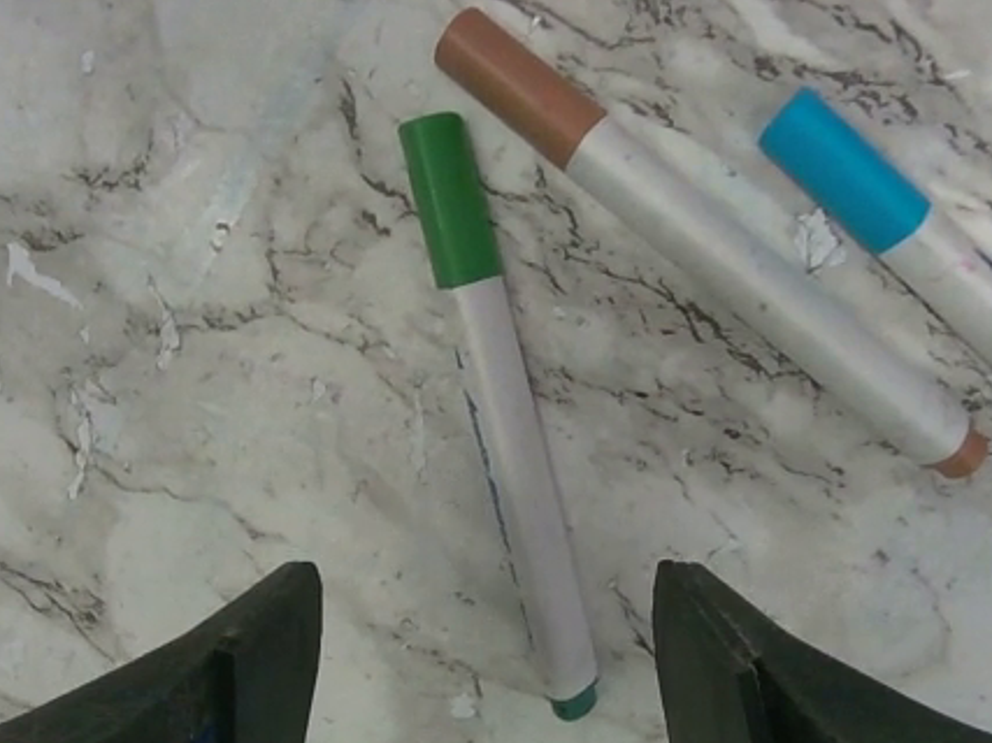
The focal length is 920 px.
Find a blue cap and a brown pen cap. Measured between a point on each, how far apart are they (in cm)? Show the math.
Blue cap: pixel (811, 142), depth ≈ 15.5 cm
Brown pen cap: pixel (482, 56), depth ≈ 15.9 cm
Offset in the image plane ≈ 5.9 cm
Depth offset = 15.9 − 15.5 = 0.4 cm
Straight-line distance = √(offset in the image plane² + depth offset²) = √(5.9² + 0.4²) = 5.9 cm
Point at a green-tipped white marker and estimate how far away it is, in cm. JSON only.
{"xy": [435, 142], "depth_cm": 16.5}
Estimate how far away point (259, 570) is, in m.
0.203
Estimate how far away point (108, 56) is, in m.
0.174
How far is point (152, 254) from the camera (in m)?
0.185
